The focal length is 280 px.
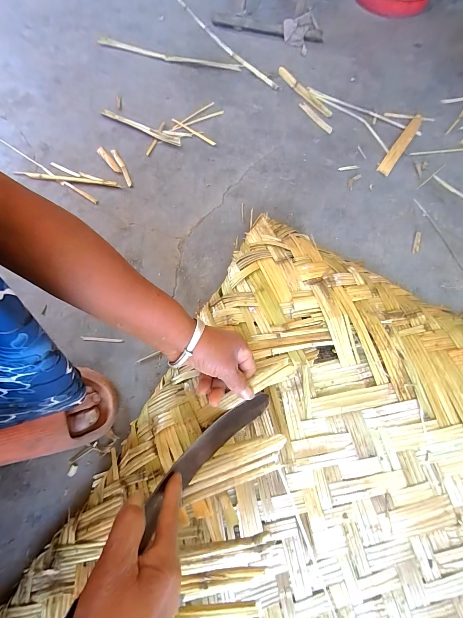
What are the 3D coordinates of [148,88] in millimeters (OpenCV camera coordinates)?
(-211, -563, 704)

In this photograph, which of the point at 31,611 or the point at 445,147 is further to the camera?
the point at 445,147

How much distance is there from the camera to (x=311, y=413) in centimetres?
38.6

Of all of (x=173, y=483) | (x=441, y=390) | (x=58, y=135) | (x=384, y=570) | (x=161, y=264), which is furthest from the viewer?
(x=58, y=135)

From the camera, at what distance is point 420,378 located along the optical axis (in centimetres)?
40.1

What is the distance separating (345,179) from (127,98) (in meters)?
0.58

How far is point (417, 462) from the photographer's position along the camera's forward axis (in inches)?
14.52

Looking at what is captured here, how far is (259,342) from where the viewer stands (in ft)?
1.32

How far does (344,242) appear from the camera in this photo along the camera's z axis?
0.52m

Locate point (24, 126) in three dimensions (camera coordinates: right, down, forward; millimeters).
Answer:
(-469, -414, 627)

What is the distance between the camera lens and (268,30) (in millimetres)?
813

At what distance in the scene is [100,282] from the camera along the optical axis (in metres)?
0.27

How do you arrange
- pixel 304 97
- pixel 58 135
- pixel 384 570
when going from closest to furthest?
pixel 384 570 < pixel 58 135 < pixel 304 97

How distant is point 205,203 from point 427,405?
1.641 feet

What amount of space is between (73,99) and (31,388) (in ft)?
2.52

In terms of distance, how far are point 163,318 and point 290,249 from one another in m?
0.27

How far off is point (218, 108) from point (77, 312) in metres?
0.58

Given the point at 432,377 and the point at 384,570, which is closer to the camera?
the point at 384,570

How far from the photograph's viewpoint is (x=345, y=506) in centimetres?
34.4

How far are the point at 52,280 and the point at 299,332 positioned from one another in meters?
0.31

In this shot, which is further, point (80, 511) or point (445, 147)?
point (445, 147)

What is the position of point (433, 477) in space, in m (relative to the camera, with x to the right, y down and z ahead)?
(0.266, 0.221, 0.363)

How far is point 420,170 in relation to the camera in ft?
1.98
